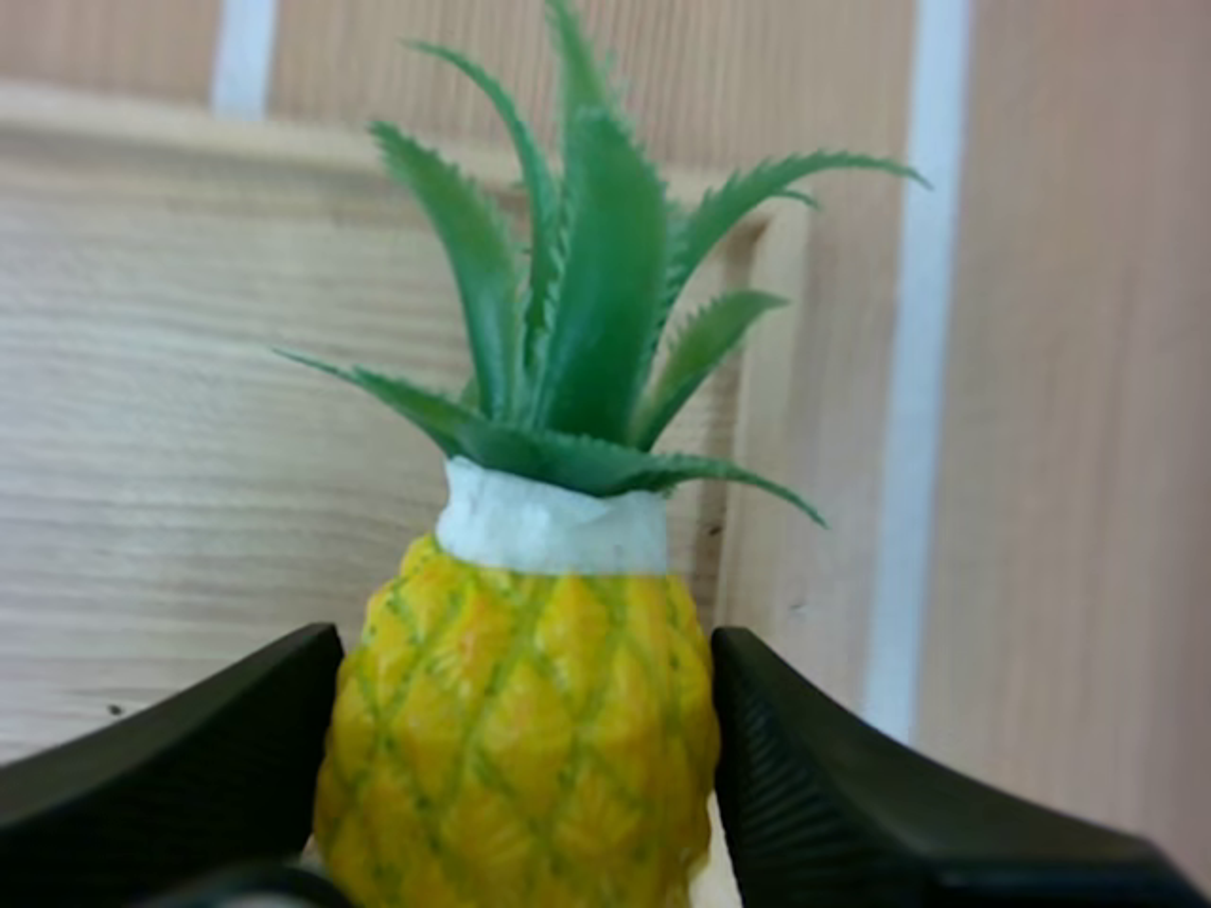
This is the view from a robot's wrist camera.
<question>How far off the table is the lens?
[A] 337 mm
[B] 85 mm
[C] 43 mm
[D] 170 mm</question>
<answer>[D]</answer>
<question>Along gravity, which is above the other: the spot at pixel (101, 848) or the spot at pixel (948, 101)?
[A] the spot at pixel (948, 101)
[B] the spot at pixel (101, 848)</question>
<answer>[B]</answer>
